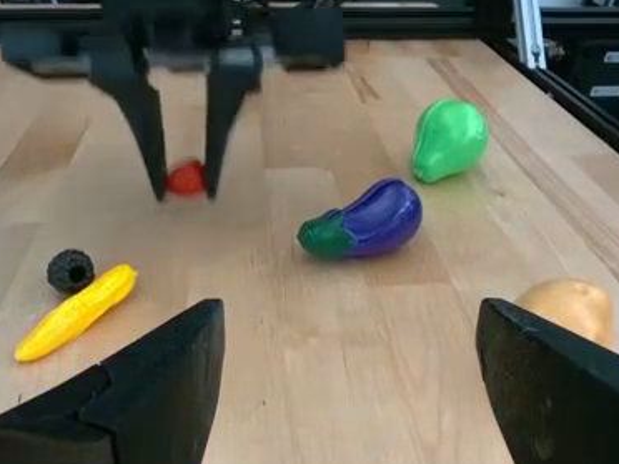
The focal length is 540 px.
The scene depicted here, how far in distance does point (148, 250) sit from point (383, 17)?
1.551ft

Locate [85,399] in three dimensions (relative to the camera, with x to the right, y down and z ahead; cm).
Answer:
(-2.7, 2.0, 6.4)

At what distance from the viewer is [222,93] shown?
293mm

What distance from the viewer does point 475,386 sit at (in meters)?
0.24

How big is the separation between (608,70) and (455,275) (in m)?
0.53

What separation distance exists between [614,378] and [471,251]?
246 millimetres

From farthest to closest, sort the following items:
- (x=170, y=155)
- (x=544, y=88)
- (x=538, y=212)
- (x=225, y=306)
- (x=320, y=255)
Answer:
(x=544, y=88), (x=170, y=155), (x=538, y=212), (x=320, y=255), (x=225, y=306)

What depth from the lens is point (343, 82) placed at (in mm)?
525

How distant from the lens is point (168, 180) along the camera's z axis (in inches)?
12.17

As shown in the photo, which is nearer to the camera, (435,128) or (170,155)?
(435,128)

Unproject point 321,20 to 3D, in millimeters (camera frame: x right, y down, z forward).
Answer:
(7, -115, 293)

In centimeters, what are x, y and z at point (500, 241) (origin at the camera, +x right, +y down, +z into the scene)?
(11.3, 0.6, 32.3)

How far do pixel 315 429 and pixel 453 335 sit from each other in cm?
8.6

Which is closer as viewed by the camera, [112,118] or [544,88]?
[112,118]

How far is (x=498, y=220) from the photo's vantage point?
341mm

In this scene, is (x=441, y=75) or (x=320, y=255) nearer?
(x=320, y=255)

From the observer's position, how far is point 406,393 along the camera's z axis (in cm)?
23.2

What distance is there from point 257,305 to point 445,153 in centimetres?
17.2

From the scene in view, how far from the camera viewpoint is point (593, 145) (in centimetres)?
43.2

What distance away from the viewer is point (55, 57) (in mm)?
294

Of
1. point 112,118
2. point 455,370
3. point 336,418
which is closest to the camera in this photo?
point 336,418

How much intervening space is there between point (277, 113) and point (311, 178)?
10.9cm

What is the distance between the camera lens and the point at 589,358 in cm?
8.0
